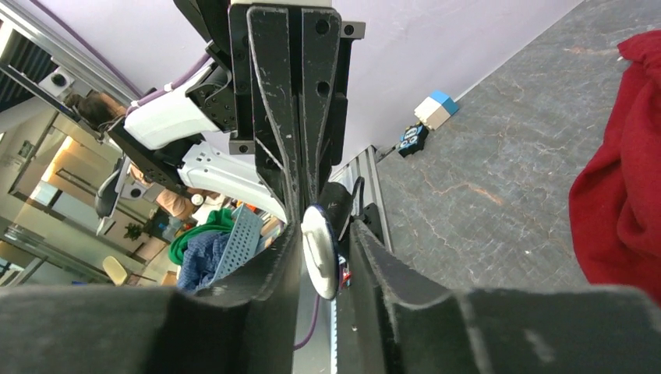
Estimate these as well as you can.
Closer to the TCP: the red garment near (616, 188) or the disc near (319, 247)?
The disc is the nearer one.

